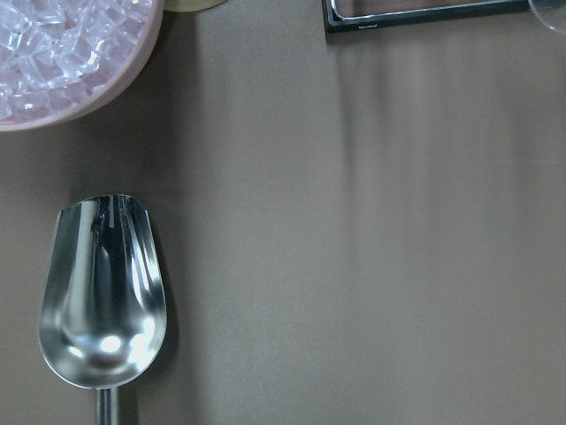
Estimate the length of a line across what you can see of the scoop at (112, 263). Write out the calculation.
Actual size ≈ 15.0 cm
Edges: (90, 387), (125, 195)
Size in the image = √((125 − 90)² + (387 − 195)²) = 195 px
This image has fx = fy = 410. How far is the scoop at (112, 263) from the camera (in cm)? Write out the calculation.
Depth = focal length × actual size / size in the image = 410 × 15.0 / 195 = 31.5 cm
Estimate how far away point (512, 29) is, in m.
0.348
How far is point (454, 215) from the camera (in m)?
0.358
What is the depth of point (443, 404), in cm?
37.1
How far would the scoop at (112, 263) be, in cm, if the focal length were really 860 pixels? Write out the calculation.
Depth = focal length × actual size / size in the image = 860 × 15.0 / 195 = 66.2 cm
